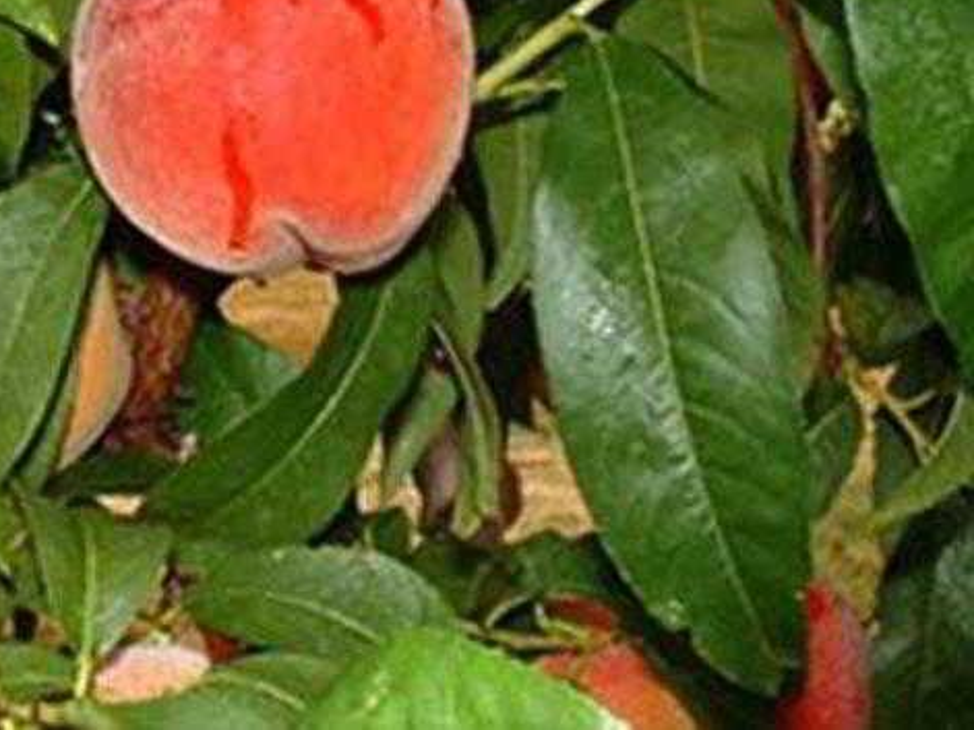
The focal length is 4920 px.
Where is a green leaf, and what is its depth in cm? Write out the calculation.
Location: (671, 358)
Opposite edges: (602, 42), (751, 687)
Size in pixels = sqrt((751 - 602)^2 + (687 - 42)^2) = 662 px
Actual size ≈ 11.8 cm
Depth = focal length * actual size / size in pixels = 4920 * 11.8 / 662 = 87.7 cm
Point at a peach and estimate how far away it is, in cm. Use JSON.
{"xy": [276, 73], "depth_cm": 85.1}
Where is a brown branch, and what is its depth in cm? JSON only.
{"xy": [805, 106], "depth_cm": 99.5}
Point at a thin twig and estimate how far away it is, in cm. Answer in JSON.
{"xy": [594, 1], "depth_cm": 92.1}
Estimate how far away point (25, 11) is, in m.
0.85
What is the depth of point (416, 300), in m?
0.94
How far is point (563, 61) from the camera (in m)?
0.92
